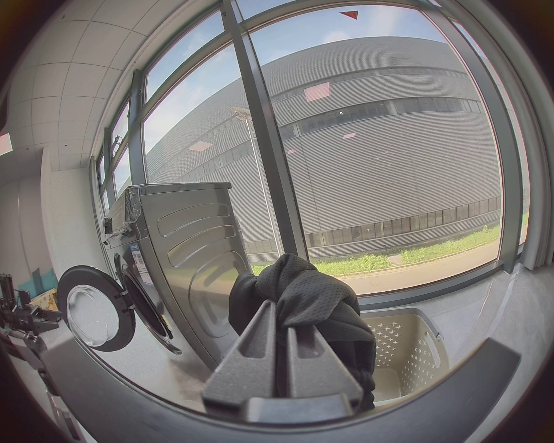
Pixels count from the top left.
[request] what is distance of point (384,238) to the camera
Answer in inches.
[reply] About 26.7 inches
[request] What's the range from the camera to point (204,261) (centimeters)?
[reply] About 42.6 centimeters
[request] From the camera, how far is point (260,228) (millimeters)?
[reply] About 896 millimeters
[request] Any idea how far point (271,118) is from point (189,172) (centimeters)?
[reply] About 73.8 centimeters
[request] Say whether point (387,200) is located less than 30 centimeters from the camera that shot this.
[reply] No
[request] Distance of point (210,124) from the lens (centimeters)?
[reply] About 84.9 centimeters
